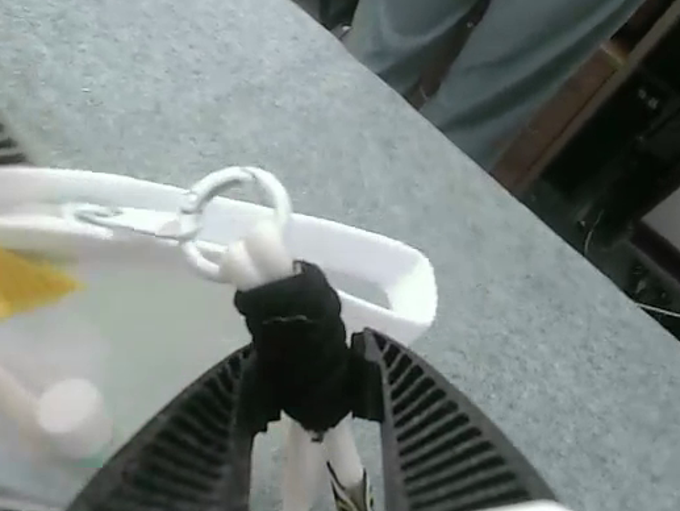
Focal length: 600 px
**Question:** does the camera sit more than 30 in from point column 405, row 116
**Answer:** no

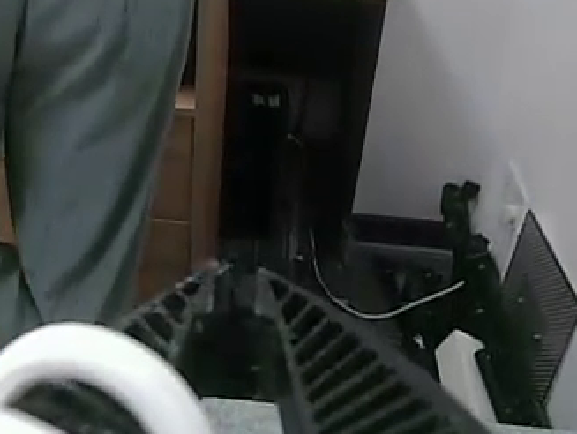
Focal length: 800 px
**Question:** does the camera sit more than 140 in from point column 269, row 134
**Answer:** no

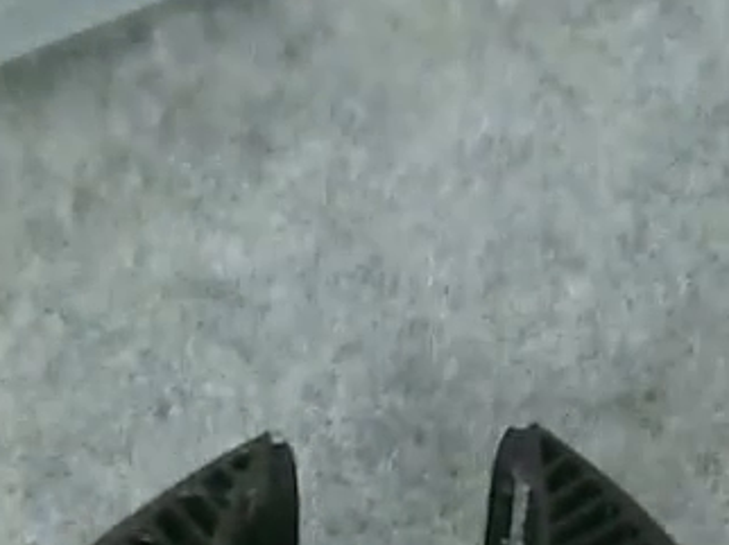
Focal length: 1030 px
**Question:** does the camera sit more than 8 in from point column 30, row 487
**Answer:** no

